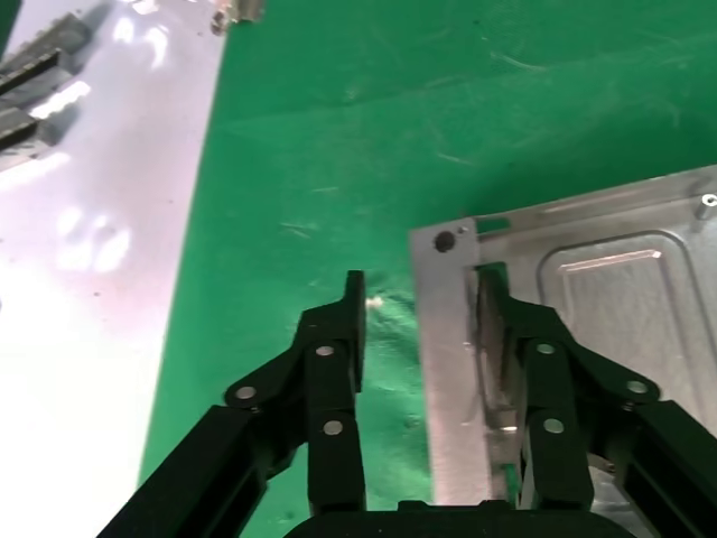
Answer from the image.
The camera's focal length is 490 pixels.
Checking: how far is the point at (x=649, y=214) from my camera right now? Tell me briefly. That's 16.9 centimeters.
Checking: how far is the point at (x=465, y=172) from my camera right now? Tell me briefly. That's 21.4 centimeters.
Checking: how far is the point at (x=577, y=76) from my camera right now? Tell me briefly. That's 20.7 centimeters.
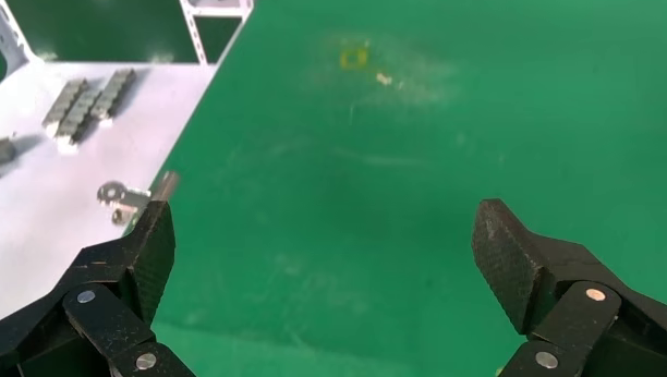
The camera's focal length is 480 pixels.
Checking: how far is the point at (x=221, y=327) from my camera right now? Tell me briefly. That's 34.0 centimeters.
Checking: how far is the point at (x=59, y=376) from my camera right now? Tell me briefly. That's 9.7 centimeters.
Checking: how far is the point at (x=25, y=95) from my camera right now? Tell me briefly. That's 80.5 centimeters.
